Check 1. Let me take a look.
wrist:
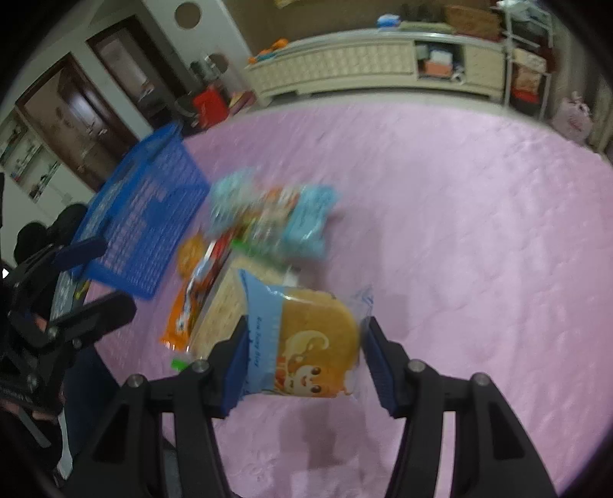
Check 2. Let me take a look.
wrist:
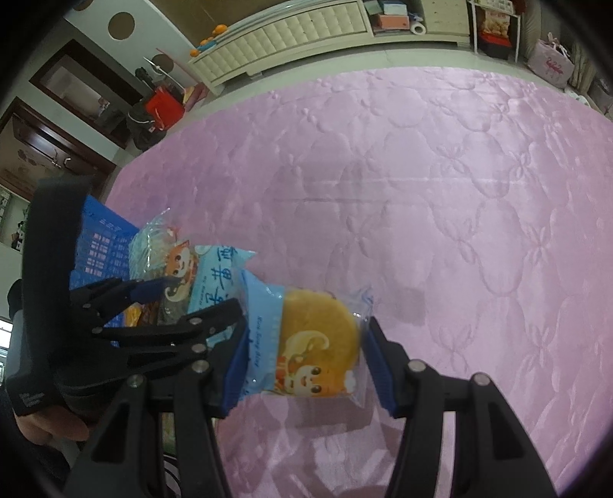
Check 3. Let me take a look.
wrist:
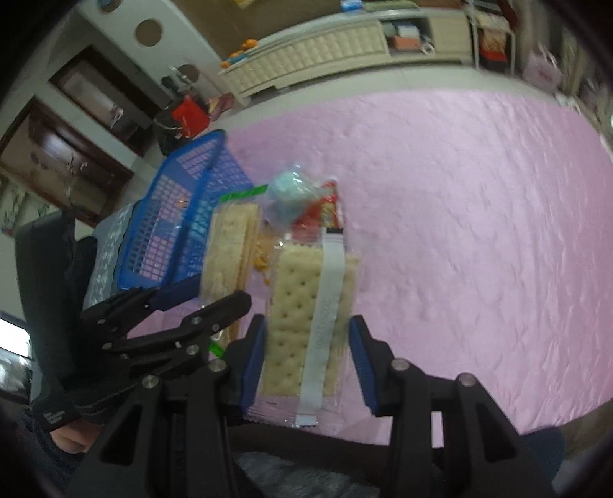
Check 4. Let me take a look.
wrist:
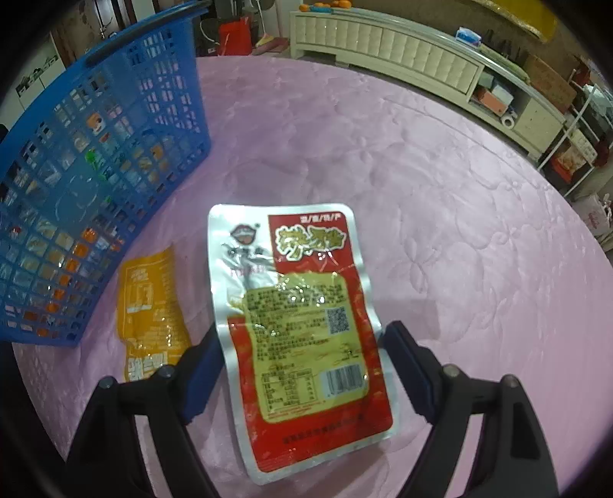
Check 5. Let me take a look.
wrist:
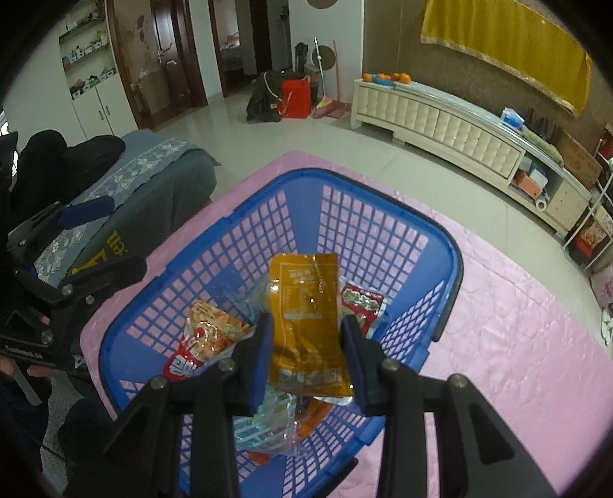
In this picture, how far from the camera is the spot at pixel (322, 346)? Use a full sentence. The depth at the spot at pixel (322, 346) is 4.5 inches.
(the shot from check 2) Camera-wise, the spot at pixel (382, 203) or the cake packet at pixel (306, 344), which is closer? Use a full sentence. Of the spot at pixel (382, 203) and the cake packet at pixel (306, 344), the lower depth value goes to the cake packet at pixel (306, 344).
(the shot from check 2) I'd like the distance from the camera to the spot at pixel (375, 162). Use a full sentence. As far as I can tell, the spot at pixel (375, 162) is 6.2 inches from the camera.
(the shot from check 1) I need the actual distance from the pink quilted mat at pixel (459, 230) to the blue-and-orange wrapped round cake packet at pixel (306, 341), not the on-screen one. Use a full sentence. Between the pink quilted mat at pixel (459, 230) and the blue-and-orange wrapped round cake packet at pixel (306, 341), the distance is 6.5 inches.
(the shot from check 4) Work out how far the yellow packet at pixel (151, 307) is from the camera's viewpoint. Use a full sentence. The distance from the camera to the yellow packet at pixel (151, 307) is 4.5 inches.
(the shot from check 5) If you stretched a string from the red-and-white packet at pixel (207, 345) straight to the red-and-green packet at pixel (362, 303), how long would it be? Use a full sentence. As the crow flies, the red-and-white packet at pixel (207, 345) to the red-and-green packet at pixel (362, 303) is 5.9 inches.
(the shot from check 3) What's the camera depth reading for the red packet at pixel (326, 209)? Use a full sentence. The distance between the lens and the red packet at pixel (326, 209) is 11.8 inches.
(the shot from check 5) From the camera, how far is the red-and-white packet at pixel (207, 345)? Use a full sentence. The red-and-white packet at pixel (207, 345) lies at roughly 6.8 inches from the camera.
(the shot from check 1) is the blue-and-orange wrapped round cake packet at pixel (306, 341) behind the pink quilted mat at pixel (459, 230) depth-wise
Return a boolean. false
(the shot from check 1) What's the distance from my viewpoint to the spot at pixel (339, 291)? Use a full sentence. The picture puts the spot at pixel (339, 291) at a depth of 7.3 inches.
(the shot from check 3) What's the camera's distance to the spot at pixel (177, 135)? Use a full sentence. The spot at pixel (177, 135) has a depth from the camera of 55.7 inches.
